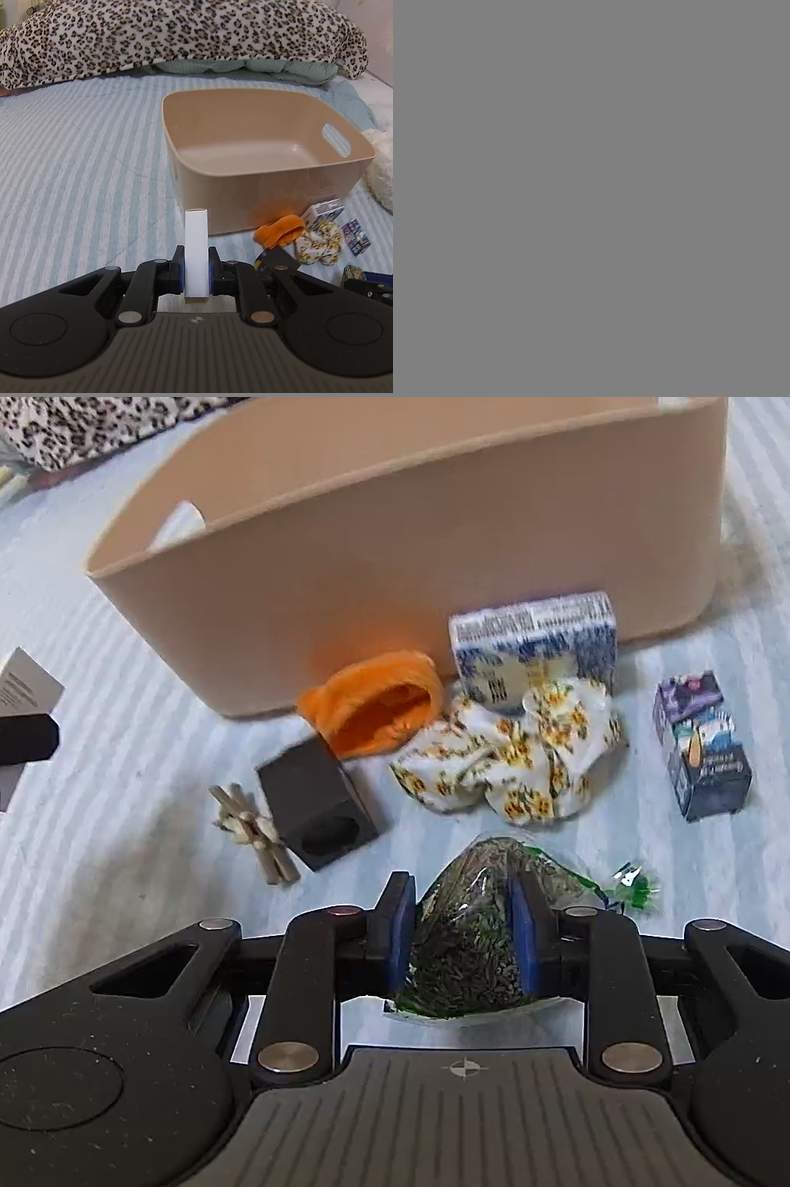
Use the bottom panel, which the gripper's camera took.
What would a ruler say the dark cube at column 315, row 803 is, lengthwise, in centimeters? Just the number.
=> 4.9
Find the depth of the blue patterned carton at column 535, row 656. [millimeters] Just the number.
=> 222
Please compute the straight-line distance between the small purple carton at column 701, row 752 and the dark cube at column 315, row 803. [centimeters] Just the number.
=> 14.3
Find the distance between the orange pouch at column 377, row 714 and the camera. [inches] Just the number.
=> 9.8
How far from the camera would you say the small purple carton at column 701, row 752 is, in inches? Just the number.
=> 7.7
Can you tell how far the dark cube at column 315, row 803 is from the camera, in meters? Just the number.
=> 0.215
